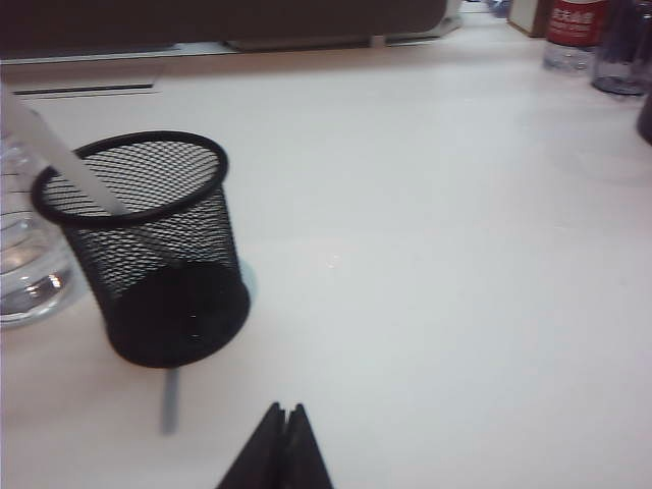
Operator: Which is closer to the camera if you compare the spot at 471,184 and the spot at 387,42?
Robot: That would be the spot at 471,184.
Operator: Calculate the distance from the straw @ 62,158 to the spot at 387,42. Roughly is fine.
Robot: They're about 0.69 meters apart.
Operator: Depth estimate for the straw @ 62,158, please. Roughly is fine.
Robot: The camera is 0.15 meters from the straw @ 62,158.
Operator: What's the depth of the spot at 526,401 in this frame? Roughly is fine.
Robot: It's 0.23 meters away.
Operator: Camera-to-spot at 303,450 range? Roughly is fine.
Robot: Looks like 0.08 meters.
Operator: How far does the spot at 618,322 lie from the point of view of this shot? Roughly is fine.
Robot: Roughly 0.27 meters from the viewpoint.
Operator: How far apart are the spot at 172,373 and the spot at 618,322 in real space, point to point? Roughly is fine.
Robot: Just about 0.26 meters.
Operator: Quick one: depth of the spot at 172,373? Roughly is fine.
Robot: About 0.25 meters.
